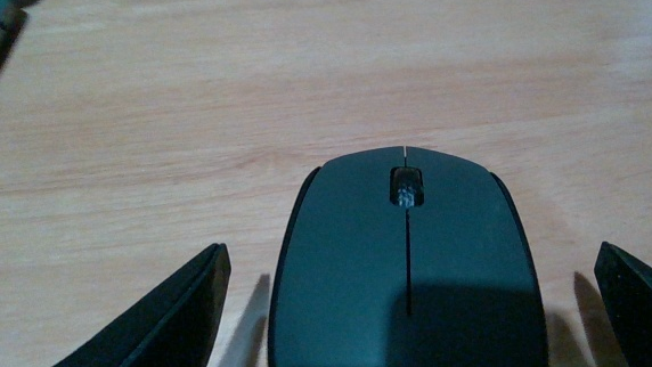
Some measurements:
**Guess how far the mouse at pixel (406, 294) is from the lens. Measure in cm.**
9

